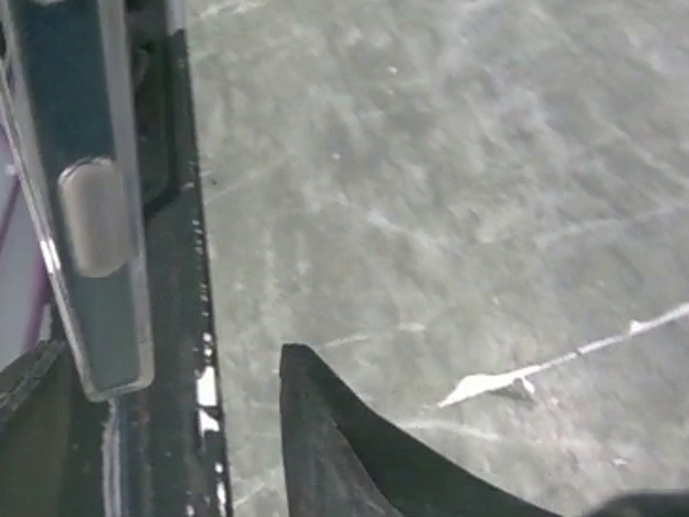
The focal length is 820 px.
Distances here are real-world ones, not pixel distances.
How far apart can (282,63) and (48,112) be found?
1.138 ft

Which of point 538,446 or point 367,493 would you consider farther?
point 538,446

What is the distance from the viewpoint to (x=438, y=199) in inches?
12.83

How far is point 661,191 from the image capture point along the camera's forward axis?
0.907 feet

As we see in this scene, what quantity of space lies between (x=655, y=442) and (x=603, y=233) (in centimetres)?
6.9

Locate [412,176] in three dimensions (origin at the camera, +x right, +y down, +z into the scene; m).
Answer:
(0.026, -0.033, 0.337)

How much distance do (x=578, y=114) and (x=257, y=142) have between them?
15.9cm

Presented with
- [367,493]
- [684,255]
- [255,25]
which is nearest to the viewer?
[367,493]

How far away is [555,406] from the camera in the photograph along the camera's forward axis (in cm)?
27.2

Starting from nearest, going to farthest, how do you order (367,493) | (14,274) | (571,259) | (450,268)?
(367,493)
(571,259)
(450,268)
(14,274)

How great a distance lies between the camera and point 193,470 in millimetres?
352

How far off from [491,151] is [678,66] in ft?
0.217

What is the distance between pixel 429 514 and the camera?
0.076 metres

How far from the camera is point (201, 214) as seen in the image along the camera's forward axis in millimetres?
412

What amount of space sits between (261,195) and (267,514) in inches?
5.78

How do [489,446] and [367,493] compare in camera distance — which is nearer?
[367,493]

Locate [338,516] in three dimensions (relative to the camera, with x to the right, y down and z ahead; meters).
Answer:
(-0.001, 0.026, 0.084)

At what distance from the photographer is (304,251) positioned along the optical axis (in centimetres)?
35.9

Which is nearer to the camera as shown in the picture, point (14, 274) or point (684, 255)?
point (684, 255)

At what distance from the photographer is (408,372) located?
30.7 cm

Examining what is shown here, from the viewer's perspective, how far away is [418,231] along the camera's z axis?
327 millimetres

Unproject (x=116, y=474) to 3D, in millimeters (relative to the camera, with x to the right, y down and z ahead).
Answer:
(-108, 102, 375)

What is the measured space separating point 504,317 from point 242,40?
0.751 ft
